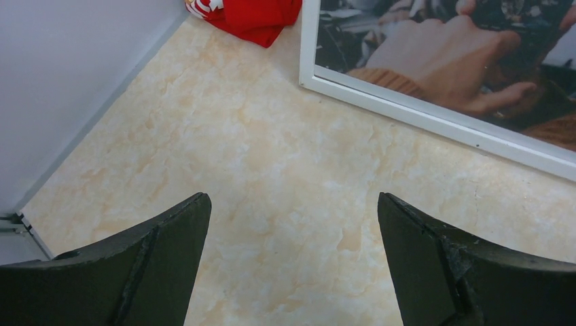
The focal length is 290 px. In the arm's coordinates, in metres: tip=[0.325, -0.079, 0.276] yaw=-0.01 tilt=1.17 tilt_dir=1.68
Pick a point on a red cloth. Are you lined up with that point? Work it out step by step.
Red cloth: at (255, 20)
Where the gripper would land if it went straight down: (340, 230)
Error right in the image ≈ -0.115 m
Error up in the image ≈ 0.317 m
Image right, in the arm's axes = (cos(yaw), sin(yaw)) = (cos(-0.01), sin(-0.01)) = (1.000, -0.010)
Image up, in the arm's axes = (-sin(yaw), cos(yaw)) = (0.010, 1.000)
Move = error right × image right + error up × image up = -0.115 × (1.000, -0.010) + 0.317 × (0.010, 1.000) = (-0.112, 0.318) m
Target = tip + move = (0.325, -0.079) + (-0.112, 0.318) = (0.213, 0.239) m
Distance to move = √((-0.112)² + 0.318²) = 0.337 m
Lined up (within 0.02 m)? 0.337 ≥ 0.02, so no
